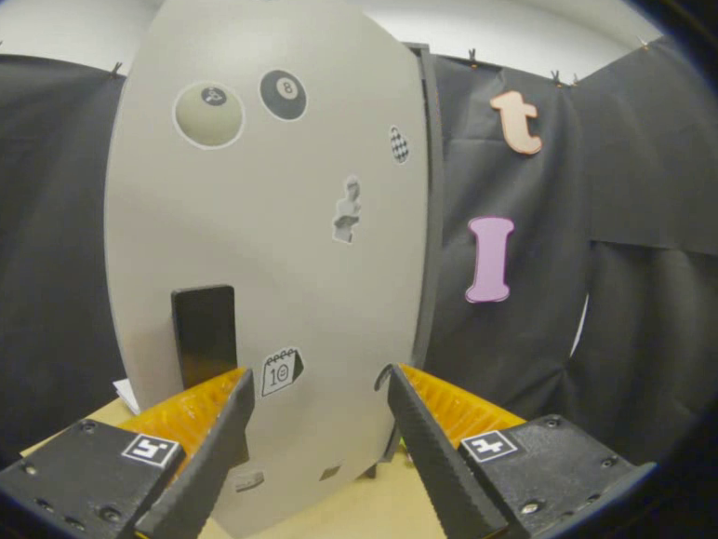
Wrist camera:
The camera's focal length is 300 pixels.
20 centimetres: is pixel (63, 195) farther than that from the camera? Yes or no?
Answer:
yes
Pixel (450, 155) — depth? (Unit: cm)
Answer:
89.6 centimetres
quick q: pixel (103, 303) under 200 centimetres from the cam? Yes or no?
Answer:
yes
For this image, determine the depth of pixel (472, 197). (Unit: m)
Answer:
0.909 metres
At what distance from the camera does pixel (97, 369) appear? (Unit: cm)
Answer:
75.2 centimetres
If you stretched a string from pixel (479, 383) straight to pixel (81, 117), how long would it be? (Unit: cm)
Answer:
190.6 centimetres
